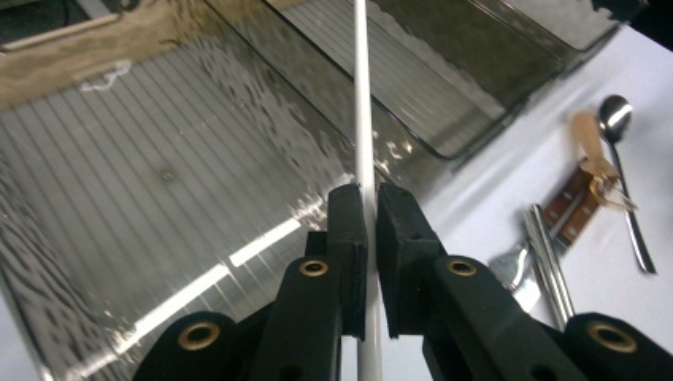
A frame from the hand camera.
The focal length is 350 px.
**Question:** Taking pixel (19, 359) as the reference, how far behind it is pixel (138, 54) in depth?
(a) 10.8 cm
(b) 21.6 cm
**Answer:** a

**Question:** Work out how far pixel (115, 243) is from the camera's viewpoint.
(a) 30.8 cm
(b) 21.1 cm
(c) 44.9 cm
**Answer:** b

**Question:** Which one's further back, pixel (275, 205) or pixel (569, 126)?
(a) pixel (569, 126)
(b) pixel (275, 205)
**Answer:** a

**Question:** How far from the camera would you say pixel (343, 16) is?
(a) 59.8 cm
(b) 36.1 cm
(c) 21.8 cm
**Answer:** b

